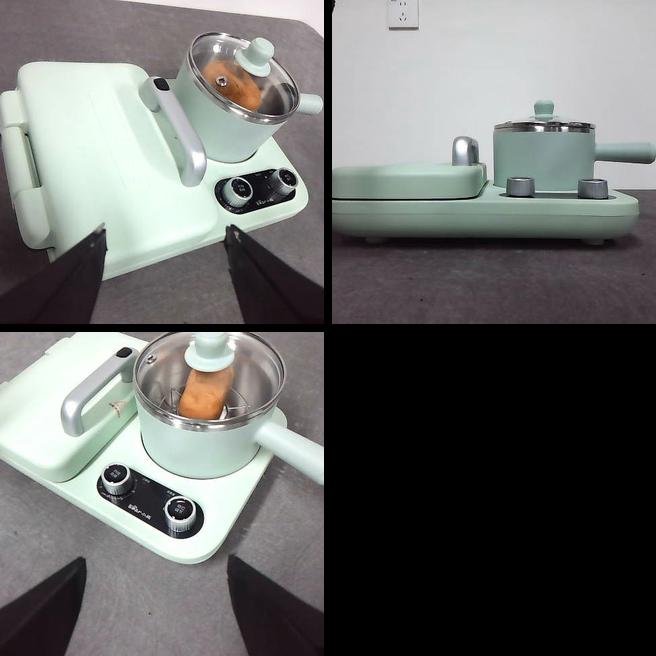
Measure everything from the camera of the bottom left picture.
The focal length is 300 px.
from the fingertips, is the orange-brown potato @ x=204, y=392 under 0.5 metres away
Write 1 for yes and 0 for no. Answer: 1
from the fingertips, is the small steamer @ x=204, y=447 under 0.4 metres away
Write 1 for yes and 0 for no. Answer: 1
